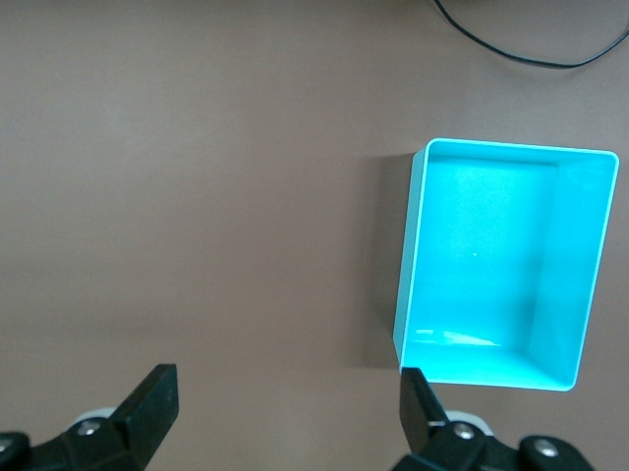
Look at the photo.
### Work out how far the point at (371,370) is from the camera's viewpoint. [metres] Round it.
0.61

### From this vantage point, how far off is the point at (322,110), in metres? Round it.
0.55

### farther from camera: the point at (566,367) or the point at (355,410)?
point at (355,410)

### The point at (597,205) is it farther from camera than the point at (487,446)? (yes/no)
yes

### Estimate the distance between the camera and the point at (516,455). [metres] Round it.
0.10

